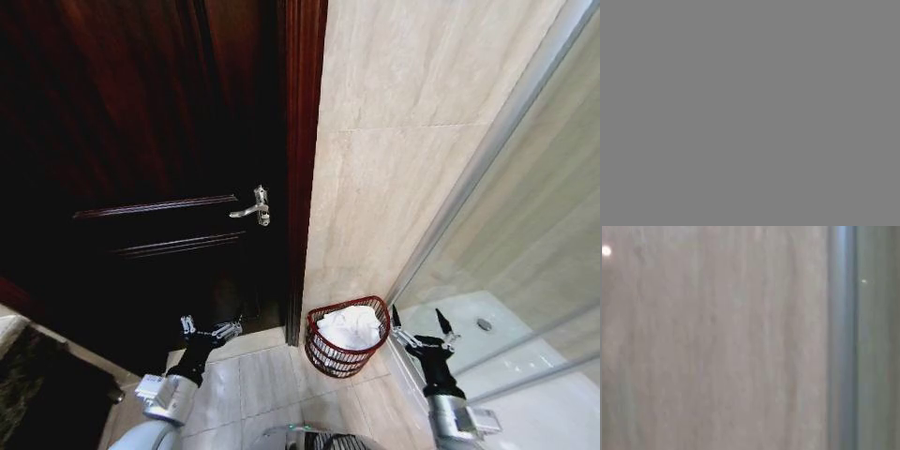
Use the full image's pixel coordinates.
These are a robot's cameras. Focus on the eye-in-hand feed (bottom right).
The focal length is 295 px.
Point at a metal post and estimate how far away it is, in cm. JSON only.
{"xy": [841, 305], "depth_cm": 54.5}
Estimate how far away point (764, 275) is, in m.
0.53
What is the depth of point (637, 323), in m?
0.46
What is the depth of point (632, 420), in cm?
46.3
